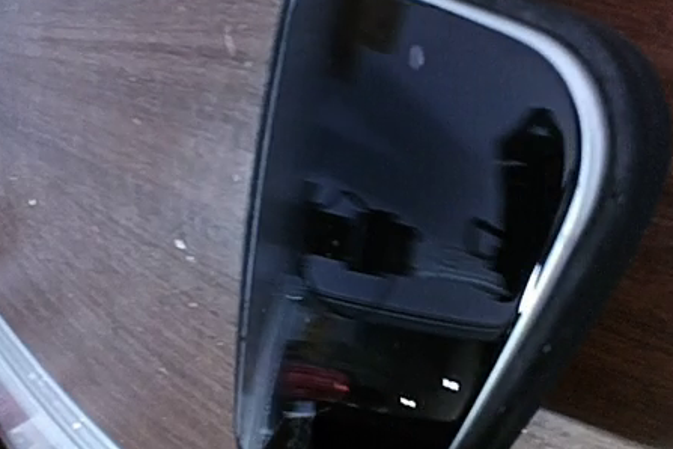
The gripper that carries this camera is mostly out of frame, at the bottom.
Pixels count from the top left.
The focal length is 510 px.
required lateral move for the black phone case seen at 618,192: right
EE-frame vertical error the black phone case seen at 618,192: 0.06 meters up
